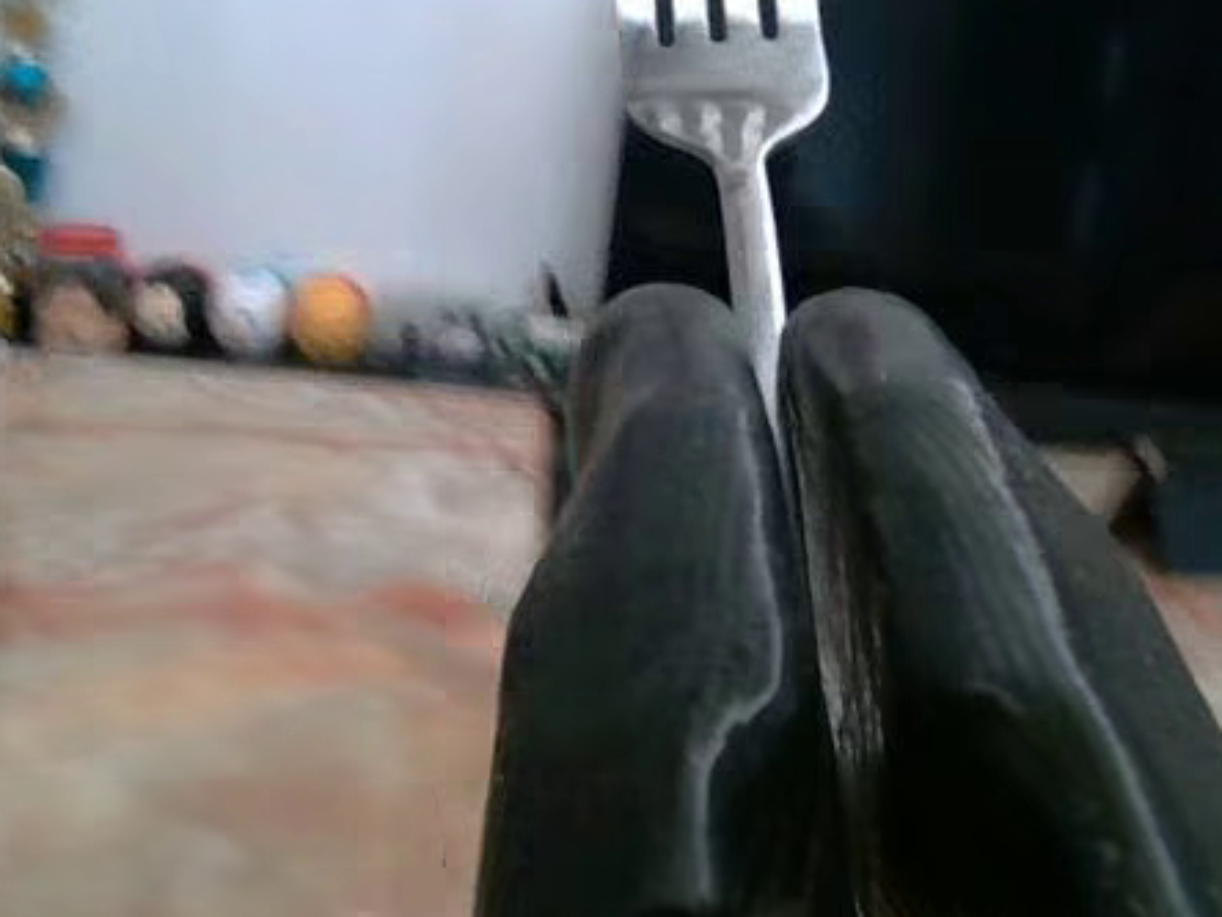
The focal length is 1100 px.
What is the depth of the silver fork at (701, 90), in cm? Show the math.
Actual size ≈ 2.2 cm
Opposite edges: (630, 99), (826, 77)
Apparent size = √((826 − 630)² + (99 − 77)²) = 197 px
Distance = focal length × actual size / apparent size = 1100 × 2.2 / 197 = 12.3 cm
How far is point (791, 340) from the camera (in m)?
0.092
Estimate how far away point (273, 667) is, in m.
0.440
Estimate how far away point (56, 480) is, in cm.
58.9
